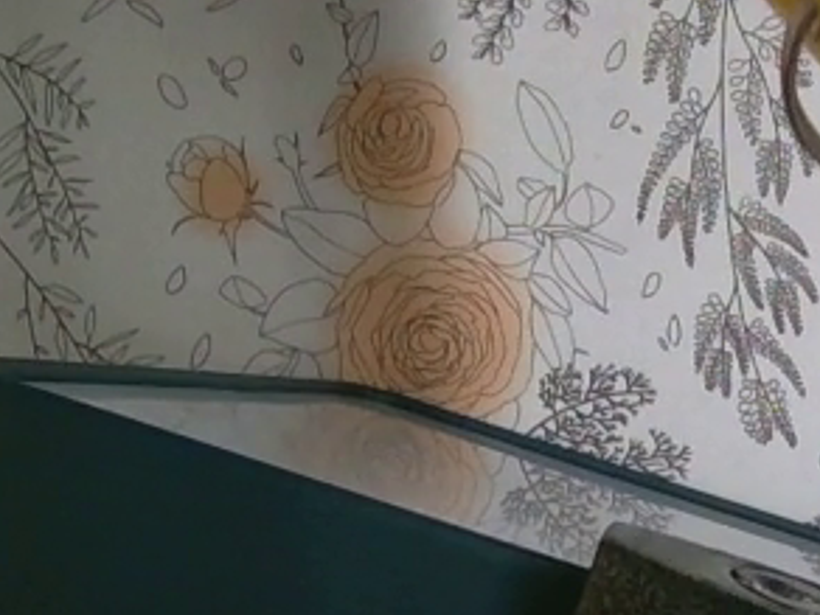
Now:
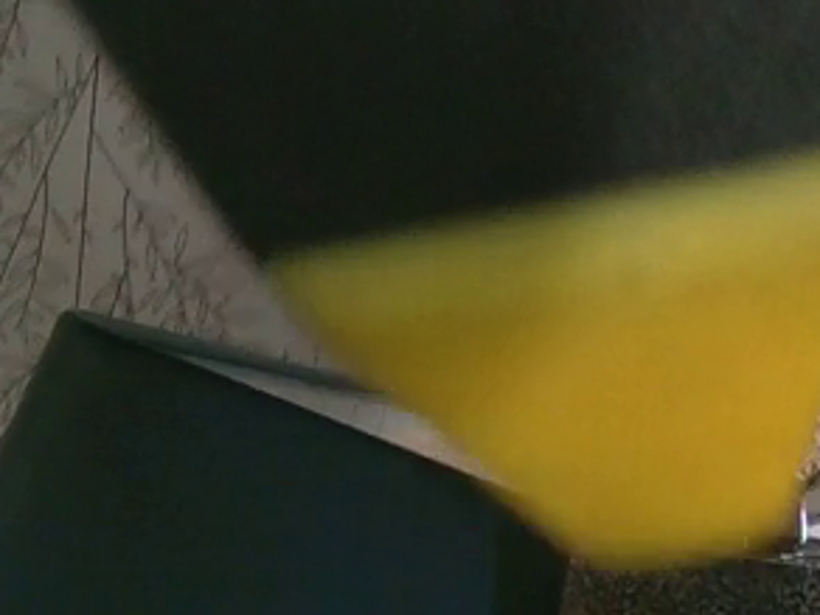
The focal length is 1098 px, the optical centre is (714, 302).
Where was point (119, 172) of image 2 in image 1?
[15, 256]
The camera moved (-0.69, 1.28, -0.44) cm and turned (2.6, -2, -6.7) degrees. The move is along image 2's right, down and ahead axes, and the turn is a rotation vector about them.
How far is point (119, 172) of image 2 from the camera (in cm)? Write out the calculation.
Same point in image 1: (15, 256)
Lens distortion: too large to triangulate
Depth ≈ 23.7 cm
